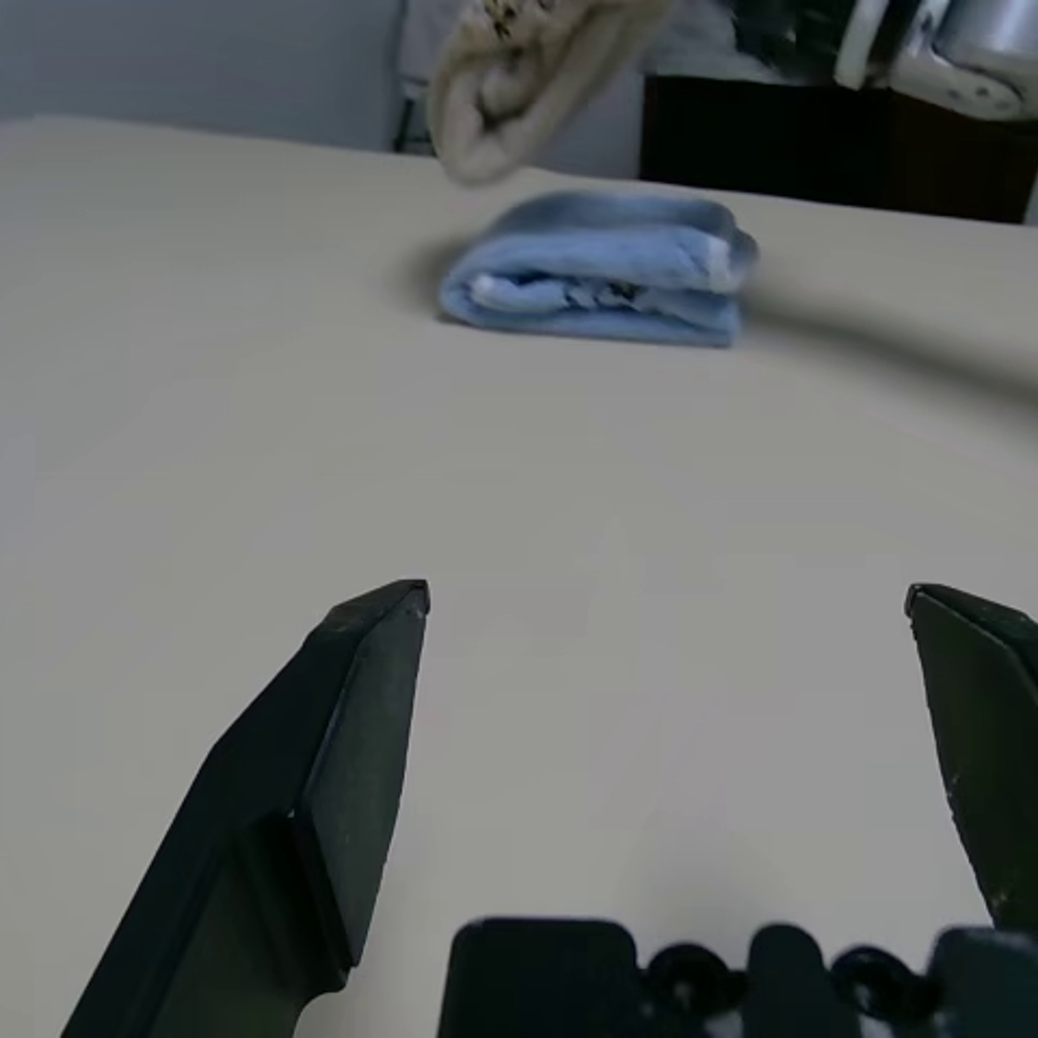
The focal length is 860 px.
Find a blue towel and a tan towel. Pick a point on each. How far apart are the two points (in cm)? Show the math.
Blue towel: pixel (595, 264), depth ≈ 44.0 cm
Tan towel: pixel (524, 63), depth ≈ 39.6 cm
Offset across the image ≈ 8.8 cm
Depth offset = 44.0 - 39.6 = 4.4 cm
Straight-line distance = sqrt(offset across the image^2 + depth offset^2) = sqrt(8.8^2 + 4.4^2) = 9.8 cm
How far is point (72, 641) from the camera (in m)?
0.257
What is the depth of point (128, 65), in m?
1.136
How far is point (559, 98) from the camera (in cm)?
40.2
